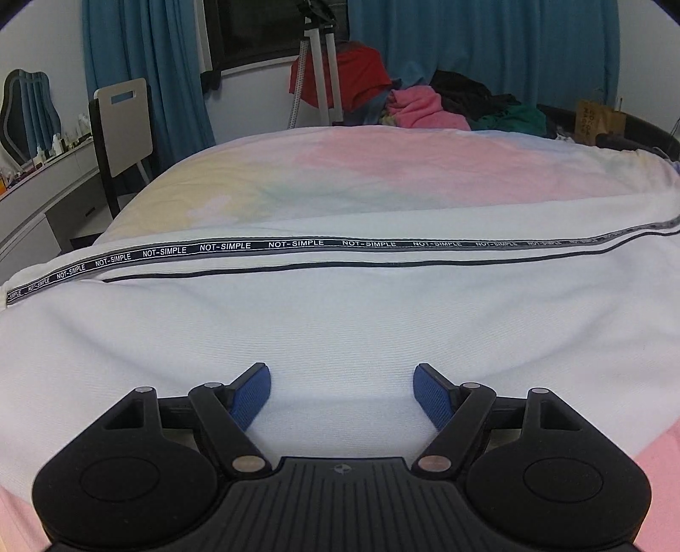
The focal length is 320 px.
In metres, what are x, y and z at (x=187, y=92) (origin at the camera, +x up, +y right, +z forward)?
(1.085, -0.832, 1.290)

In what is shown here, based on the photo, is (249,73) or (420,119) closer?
(420,119)

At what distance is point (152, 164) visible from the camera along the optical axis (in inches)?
48.38

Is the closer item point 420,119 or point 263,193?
point 263,193

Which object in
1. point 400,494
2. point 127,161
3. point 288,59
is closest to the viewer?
point 400,494

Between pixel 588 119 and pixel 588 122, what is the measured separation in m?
0.012

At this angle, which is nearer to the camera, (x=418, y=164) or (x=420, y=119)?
(x=418, y=164)

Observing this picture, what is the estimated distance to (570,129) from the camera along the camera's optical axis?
1218 mm

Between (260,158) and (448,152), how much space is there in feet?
0.996

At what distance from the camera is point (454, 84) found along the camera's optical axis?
1.179 m

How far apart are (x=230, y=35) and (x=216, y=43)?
0.296 ft

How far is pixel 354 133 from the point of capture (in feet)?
1.726

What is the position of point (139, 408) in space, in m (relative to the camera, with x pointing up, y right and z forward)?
(-0.035, -0.062, 0.078)

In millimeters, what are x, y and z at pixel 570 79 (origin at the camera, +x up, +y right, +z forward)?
(1185, 1251, 1087)

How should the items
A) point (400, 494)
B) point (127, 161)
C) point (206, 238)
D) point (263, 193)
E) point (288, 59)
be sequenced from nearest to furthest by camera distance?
point (400, 494), point (206, 238), point (263, 193), point (127, 161), point (288, 59)

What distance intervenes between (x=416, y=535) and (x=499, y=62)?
5.989 ft

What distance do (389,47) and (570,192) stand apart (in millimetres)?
1334

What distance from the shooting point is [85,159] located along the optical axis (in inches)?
36.33

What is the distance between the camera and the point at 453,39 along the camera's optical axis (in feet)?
3.684

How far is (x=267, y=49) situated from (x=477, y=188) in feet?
5.397

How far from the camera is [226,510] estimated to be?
46 millimetres

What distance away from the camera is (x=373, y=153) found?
0.461m

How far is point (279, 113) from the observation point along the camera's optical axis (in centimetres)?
149.1
